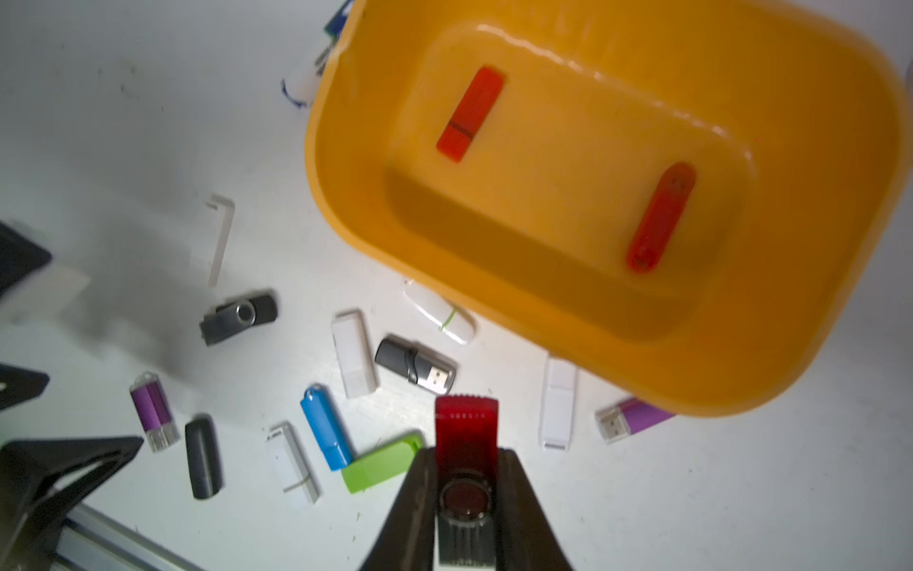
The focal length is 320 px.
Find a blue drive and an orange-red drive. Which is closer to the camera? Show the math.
Blue drive: pixel (315, 405), depth ≈ 21.5 cm
Orange-red drive: pixel (477, 102), depth ≈ 19.5 cm
Comparison: 19.5 < 21.5
Answer: orange-red drive
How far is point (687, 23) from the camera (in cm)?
14.8
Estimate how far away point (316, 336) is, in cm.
22.1
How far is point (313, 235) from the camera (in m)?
0.218
